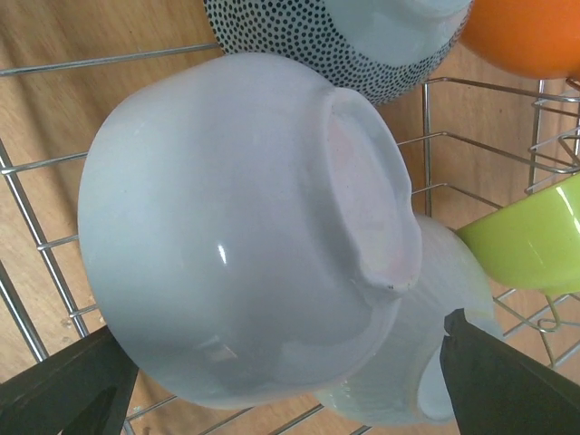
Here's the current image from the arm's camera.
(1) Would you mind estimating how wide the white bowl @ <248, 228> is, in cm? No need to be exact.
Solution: That'd be about 9 cm.
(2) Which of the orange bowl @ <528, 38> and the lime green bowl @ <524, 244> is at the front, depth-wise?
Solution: The orange bowl is closer to the camera.
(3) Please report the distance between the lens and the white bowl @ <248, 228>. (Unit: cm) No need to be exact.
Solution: 7 cm.
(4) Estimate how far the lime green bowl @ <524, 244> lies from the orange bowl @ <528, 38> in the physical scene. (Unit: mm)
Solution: Straight line: 99 mm.
